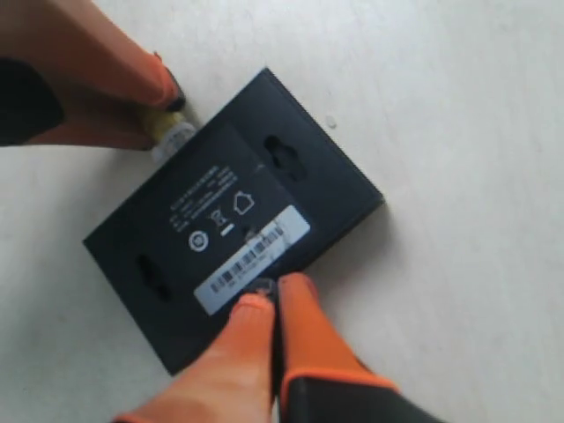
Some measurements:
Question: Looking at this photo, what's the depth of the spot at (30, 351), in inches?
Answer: The camera is 6.6 inches from the spot at (30, 351).

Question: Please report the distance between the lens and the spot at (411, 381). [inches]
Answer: It's 5.0 inches away.

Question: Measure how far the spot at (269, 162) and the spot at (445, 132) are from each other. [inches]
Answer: Roughly 2.1 inches in a straight line.

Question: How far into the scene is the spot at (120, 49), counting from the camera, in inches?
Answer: 4.4 inches from the camera.

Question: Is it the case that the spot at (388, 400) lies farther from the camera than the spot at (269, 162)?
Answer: Nope

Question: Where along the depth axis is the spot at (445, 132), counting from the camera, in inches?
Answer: I'd estimate 5.2 inches.

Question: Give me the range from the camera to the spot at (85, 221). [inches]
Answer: It's 6.5 inches away.

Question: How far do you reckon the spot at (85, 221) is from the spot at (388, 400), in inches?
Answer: ~5.4 inches

